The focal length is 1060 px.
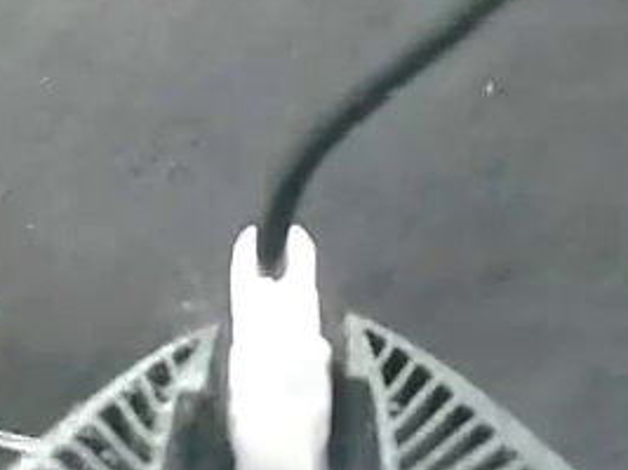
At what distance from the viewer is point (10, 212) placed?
0.274 meters

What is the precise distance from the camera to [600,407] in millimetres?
205

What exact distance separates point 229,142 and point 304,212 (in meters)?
0.032

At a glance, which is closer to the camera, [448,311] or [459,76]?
[448,311]

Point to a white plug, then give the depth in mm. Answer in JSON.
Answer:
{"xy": [278, 424], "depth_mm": 126}

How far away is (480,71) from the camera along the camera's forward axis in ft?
0.866

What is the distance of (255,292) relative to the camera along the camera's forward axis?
129 millimetres

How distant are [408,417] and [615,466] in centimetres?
10.1

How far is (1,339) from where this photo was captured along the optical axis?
9.89 inches

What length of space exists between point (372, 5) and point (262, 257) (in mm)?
172

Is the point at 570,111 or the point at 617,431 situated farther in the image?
the point at 570,111

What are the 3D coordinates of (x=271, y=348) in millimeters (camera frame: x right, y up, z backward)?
(-5, -13, -125)

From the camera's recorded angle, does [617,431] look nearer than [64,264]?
Yes

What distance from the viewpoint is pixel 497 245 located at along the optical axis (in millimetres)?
233

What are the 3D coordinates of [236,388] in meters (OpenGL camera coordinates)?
(-0.009, -0.018, -0.125)

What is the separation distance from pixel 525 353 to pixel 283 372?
103mm

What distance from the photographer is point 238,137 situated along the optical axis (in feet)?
0.885

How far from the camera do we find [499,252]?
0.232m
